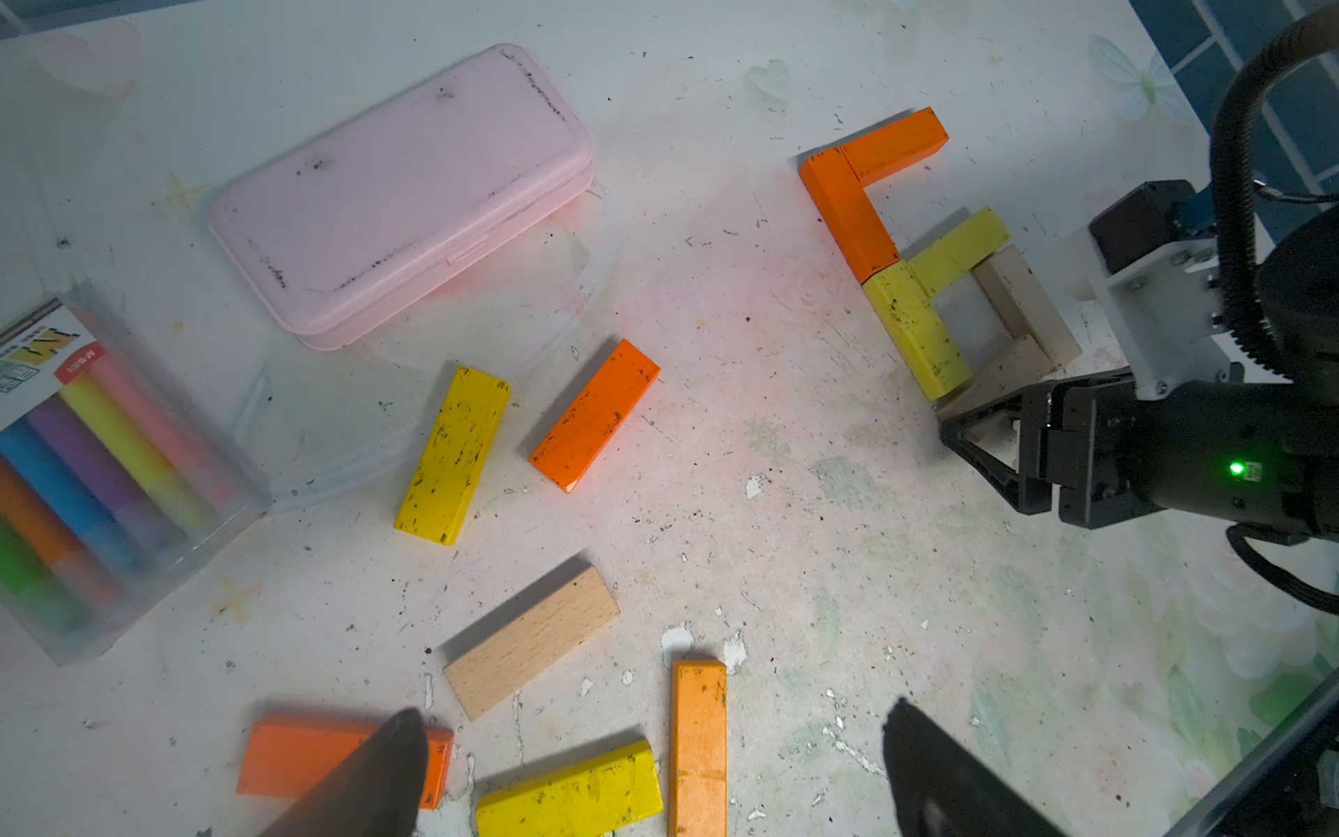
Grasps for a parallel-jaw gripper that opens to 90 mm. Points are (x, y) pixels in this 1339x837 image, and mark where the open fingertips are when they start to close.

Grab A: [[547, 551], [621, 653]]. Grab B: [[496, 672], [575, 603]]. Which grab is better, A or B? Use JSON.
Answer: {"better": "A", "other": "too_narrow"}

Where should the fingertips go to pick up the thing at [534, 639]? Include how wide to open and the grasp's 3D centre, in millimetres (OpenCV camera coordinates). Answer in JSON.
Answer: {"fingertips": [[512, 593], [561, 681]], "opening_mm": 51, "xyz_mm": [-64, 95, 253]}

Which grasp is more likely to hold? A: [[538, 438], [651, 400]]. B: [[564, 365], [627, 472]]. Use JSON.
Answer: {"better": "B", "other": "finger_hits_object"}

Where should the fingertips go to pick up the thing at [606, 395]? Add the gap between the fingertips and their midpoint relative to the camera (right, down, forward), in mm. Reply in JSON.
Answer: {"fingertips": [[563, 389], [630, 445]], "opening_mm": 50, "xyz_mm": [-35, -16, 278]}

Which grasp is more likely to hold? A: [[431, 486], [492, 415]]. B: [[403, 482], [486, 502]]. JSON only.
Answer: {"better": "B", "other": "too_narrow"}

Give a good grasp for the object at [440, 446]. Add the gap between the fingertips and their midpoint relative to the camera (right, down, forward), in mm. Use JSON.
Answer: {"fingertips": [[413, 439], [505, 472]], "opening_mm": 52, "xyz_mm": [-109, 5, 261]}

